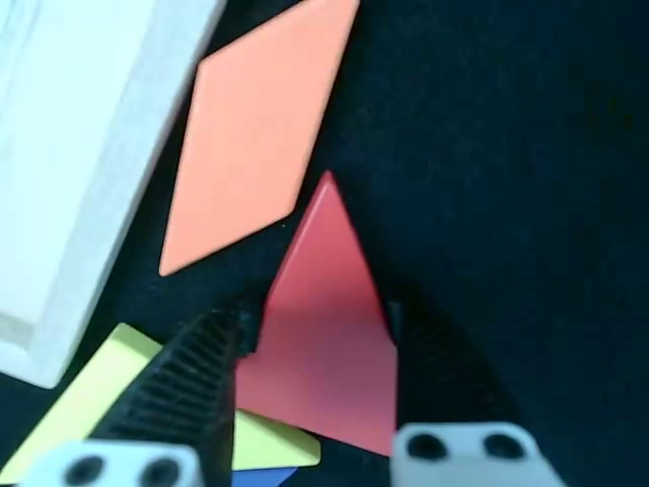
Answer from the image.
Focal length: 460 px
I want to know how far the orange parallelogram near [255, 142] is from the camera. Use cm.
Its depth is about 9.4 centimeters.
What is the depth value of pixel [214, 176] (cm)?
About 9.6 centimeters.
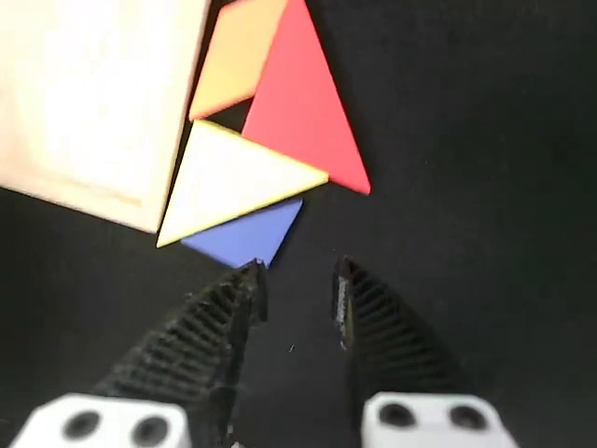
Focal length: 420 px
I want to know how far pixel [360, 35] is from the camera. Use cm.
Its depth is about 19.1 centimeters.
What is the depth value of the orange parallelogram near [239, 56] (cm)?
About 19.4 centimeters.
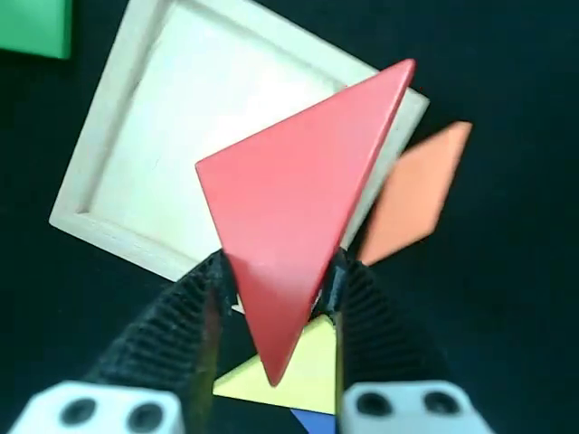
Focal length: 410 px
I want to know how far the square wooden tray near [109, 231] is from the camera. Use cm.
Its depth is about 18.4 centimeters.
What is the depth value of the large red triangle near [298, 212] (cm)?
About 12.0 centimeters.
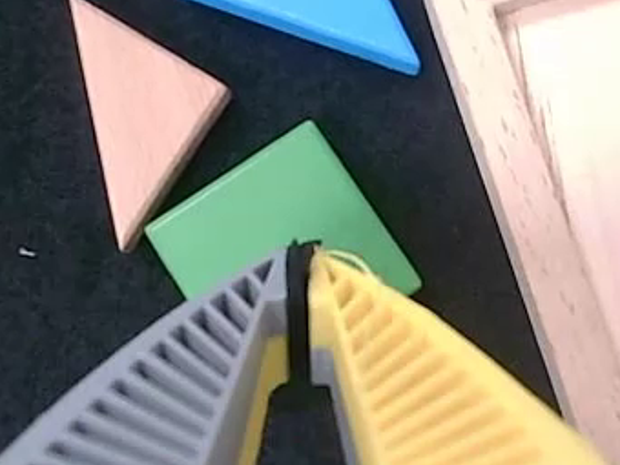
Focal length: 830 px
I want to know how far pixel [589, 341] is from the camera. Use cm.
Its depth is about 14.4 centimeters.
What is the depth value of the green square near [276, 216] (cm)?
About 14.4 centimeters.
